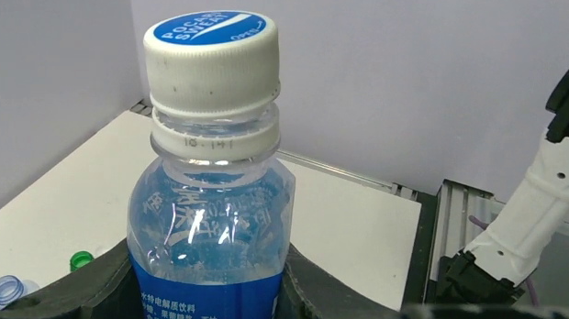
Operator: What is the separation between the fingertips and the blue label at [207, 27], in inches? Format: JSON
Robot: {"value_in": 3.3}
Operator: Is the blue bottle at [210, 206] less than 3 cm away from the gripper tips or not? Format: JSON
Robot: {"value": false}
